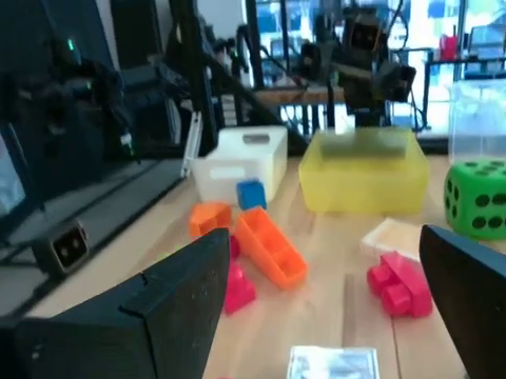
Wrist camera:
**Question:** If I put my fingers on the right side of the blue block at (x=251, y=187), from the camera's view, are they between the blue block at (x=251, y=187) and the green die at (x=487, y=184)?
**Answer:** yes

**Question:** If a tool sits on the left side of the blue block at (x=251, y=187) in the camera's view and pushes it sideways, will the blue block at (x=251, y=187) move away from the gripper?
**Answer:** no

